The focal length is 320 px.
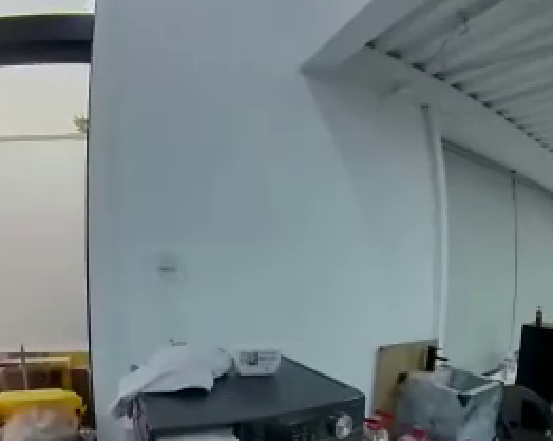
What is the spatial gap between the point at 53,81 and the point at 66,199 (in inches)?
29.22

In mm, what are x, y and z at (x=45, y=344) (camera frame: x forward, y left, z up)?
(1305, 1210, -629)

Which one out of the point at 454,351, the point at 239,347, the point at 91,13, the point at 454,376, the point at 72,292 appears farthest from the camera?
the point at 454,351

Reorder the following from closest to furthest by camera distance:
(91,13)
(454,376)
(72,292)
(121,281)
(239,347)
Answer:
(239,347) → (121,281) → (72,292) → (91,13) → (454,376)

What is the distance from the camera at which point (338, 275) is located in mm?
1828

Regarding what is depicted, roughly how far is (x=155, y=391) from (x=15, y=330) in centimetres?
119.8

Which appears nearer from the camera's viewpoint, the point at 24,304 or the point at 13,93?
the point at 24,304

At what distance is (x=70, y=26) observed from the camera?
1.55 meters

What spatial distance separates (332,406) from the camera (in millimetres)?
726

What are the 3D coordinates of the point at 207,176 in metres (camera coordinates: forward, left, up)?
(1.543, 0.317, 0.218)

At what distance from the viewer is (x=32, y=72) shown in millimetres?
1513

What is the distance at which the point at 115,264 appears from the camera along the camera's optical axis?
1269 mm

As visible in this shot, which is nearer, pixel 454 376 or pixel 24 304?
pixel 24 304

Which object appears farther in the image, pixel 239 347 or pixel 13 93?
pixel 13 93

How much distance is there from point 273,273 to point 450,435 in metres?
1.36

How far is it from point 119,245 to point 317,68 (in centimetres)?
152.0

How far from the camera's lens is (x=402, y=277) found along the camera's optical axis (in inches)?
82.58

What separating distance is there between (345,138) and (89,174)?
1.42 m

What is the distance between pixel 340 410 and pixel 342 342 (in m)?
1.10

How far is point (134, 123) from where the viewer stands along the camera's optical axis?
1414 mm

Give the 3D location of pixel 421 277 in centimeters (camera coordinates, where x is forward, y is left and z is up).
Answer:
(220.2, -98.5, -34.3)

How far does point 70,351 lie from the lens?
53.78 inches

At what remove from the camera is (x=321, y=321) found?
1738 millimetres
